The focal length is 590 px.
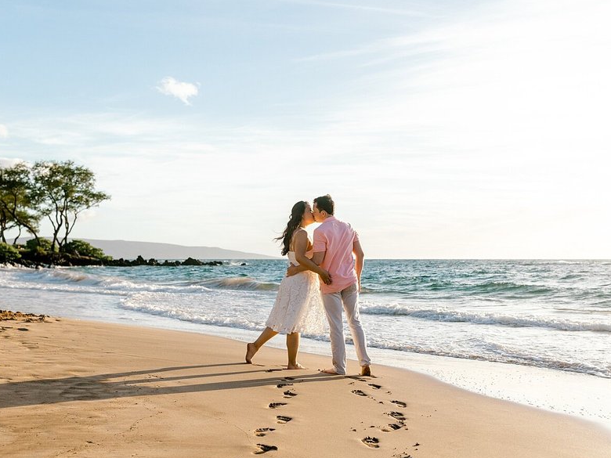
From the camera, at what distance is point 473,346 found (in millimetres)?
9898

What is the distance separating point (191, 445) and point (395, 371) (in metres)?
3.97

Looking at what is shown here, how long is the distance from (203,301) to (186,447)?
51.5 ft

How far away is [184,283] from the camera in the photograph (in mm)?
31100

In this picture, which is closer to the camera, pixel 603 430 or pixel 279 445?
pixel 279 445

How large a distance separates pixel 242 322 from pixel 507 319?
242 inches

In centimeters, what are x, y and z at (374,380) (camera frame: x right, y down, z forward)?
(80, 175, 674)

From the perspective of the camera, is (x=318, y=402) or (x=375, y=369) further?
(x=375, y=369)

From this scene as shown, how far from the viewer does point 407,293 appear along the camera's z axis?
24.0 m

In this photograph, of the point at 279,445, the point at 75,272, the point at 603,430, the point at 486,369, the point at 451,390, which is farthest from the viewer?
the point at 75,272

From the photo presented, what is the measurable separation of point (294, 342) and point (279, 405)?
2.01 metres

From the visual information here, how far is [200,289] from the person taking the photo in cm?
2505

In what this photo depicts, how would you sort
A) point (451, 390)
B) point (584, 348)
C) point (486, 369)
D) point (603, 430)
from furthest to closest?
1. point (584, 348)
2. point (486, 369)
3. point (451, 390)
4. point (603, 430)

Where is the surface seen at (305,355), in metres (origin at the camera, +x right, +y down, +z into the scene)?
(0.00, 1.91, 8.85)

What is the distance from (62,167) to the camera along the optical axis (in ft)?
180

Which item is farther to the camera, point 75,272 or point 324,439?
point 75,272

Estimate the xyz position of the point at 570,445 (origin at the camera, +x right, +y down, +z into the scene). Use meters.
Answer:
(2.06, 1.68, 4.51)

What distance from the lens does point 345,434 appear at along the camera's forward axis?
4463mm

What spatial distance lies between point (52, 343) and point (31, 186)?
51061mm

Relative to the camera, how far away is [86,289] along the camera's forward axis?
24.3 metres

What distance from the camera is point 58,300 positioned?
1818 centimetres

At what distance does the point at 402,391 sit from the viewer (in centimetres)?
622

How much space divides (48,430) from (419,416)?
3.00 metres
